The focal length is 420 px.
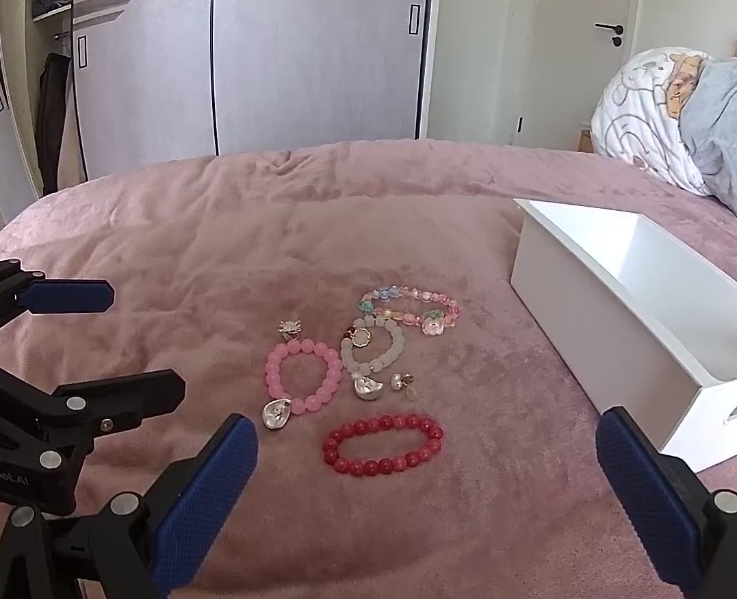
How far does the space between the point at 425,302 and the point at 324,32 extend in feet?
5.137

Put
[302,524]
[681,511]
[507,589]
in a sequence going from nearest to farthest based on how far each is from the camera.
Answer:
[681,511], [507,589], [302,524]

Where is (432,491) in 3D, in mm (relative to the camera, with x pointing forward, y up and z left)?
(242, -121, -37)

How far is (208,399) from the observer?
301mm

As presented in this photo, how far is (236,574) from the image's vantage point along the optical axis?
7.63 inches

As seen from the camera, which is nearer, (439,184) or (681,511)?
(681,511)

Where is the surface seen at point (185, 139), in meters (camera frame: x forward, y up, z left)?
(1.610, 0.678, 0.815)

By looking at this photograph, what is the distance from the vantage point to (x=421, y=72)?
1682 millimetres

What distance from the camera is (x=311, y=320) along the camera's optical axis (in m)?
0.384

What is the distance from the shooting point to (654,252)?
0.393 meters

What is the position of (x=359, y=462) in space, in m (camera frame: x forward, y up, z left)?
(0.262, -0.106, 0.008)

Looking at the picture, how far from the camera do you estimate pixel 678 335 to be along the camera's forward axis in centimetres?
35.2

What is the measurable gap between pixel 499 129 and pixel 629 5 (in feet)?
4.239

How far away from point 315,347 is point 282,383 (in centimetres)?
4.8

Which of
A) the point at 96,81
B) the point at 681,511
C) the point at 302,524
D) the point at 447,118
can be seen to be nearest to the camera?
the point at 681,511

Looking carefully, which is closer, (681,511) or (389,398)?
(681,511)

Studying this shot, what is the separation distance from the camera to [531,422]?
28.1 centimetres

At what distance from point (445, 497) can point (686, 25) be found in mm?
1966

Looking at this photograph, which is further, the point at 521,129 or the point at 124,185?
the point at 521,129

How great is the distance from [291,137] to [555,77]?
156.2cm

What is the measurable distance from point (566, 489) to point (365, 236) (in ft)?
1.158

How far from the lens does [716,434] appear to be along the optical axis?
7.62 inches

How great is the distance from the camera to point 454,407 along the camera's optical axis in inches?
11.82
